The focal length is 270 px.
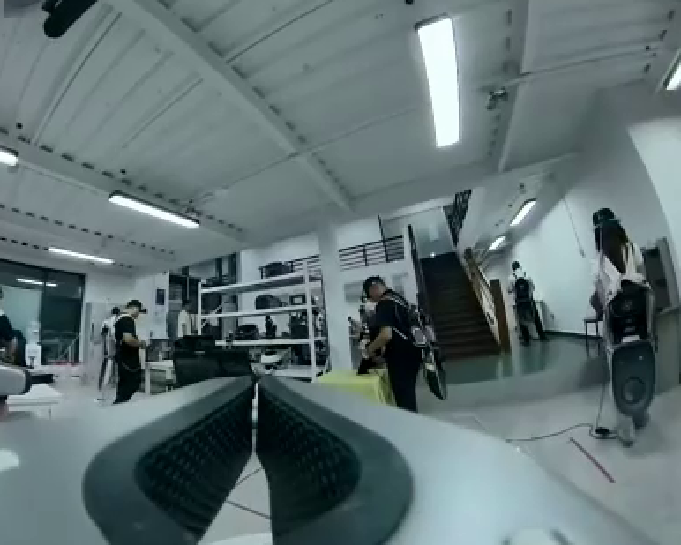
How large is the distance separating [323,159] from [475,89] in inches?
65.56

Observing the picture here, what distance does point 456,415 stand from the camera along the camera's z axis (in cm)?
298.2

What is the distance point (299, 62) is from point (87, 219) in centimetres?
388.9

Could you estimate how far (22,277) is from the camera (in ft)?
10.043

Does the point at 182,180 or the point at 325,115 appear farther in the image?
the point at 182,180

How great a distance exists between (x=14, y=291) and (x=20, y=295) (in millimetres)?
146

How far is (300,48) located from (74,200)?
3429 mm

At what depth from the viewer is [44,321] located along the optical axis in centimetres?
332.0

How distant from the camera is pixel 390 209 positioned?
3.760 m

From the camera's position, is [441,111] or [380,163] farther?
[380,163]

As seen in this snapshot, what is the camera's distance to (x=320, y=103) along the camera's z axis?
6.652 ft

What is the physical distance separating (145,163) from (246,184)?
1.221m

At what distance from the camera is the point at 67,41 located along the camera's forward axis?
737 millimetres

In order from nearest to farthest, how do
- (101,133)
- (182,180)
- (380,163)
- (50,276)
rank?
(101,133) → (182,180) → (380,163) → (50,276)

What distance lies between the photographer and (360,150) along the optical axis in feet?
9.203

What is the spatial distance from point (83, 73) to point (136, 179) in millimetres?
1493

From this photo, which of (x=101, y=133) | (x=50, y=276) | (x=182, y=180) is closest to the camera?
(x=101, y=133)

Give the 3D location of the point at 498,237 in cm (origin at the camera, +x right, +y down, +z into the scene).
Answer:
(300.2, -60.9, 498.9)

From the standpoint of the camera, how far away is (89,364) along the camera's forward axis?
152.21 inches

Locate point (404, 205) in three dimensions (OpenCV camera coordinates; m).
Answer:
(0.901, -0.899, 3.698)

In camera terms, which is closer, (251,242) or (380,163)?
(380,163)

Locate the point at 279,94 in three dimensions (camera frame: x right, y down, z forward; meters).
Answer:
(-0.415, -1.424, 1.834)

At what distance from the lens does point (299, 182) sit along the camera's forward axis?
127.09 inches
